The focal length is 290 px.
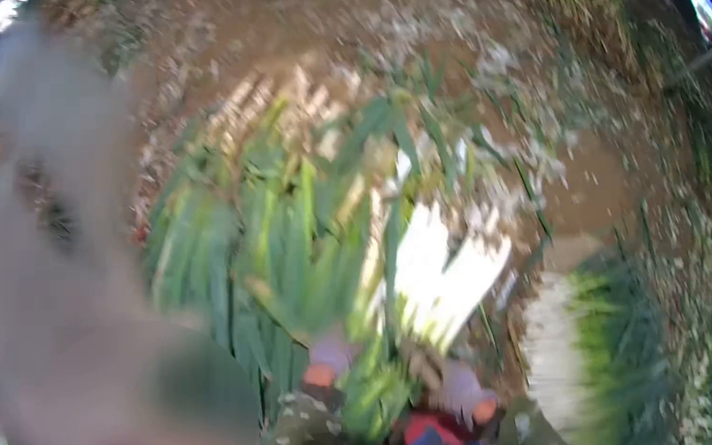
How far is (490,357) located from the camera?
3.606ft

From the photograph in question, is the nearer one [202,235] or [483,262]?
[202,235]

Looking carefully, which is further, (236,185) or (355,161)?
(355,161)

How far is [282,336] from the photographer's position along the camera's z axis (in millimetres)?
560

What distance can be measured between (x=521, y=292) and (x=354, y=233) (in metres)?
0.986

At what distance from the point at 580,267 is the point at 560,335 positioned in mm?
403

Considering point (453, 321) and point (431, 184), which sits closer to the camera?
point (453, 321)

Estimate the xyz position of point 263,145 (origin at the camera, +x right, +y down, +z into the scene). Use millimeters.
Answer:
(-203, -175, 615)

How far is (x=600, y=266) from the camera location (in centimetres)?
116.5

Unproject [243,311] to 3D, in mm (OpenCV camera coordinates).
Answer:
(-227, 176, 533)

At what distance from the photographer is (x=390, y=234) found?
2.189 ft

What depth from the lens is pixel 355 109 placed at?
0.760 meters

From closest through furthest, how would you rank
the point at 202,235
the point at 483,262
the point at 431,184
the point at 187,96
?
1. the point at 202,235
2. the point at 483,262
3. the point at 431,184
4. the point at 187,96

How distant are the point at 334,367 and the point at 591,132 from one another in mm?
1870

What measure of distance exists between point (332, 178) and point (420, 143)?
10.07 inches

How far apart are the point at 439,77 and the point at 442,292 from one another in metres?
1.116

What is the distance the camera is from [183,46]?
134.9 centimetres

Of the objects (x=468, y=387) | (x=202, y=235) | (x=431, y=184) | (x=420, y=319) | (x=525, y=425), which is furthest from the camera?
(x=431, y=184)

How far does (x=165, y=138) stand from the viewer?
4.205ft

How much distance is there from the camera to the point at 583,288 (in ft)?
3.682

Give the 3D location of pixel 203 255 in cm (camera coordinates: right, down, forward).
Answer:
(-29.5, 5.9, 50.6)

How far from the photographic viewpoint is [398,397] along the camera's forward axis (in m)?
0.504

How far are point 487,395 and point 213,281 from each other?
21.30 inches
